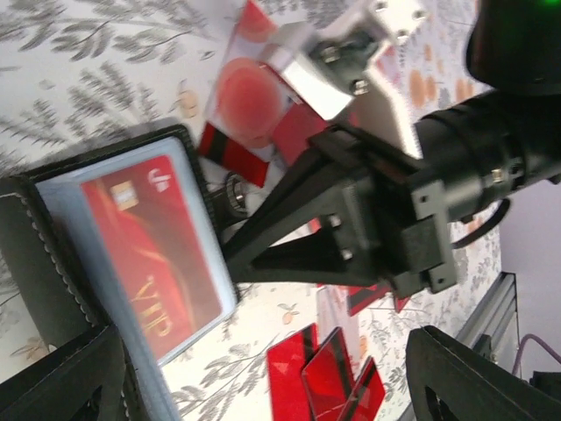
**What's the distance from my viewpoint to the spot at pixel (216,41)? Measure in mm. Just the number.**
209

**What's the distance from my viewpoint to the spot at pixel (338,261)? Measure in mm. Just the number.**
200

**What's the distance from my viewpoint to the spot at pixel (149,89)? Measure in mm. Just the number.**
179

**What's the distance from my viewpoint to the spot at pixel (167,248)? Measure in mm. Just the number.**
172

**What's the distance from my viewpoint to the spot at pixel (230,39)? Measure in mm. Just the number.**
217

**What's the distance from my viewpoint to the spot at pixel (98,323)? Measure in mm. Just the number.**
103

